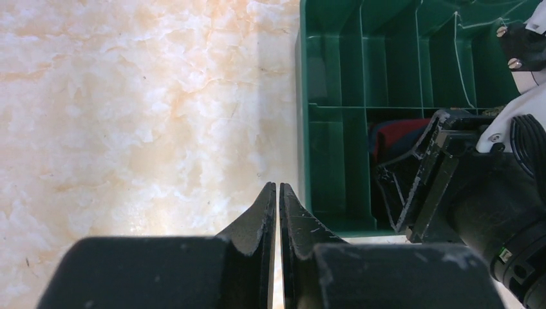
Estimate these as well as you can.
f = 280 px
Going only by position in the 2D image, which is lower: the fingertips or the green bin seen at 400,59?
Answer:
The fingertips are lower in the 2D image.
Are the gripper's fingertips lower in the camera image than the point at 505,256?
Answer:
No.
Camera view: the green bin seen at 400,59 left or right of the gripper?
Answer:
Easy: right.
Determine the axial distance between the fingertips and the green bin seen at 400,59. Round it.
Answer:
About 0.21 m.
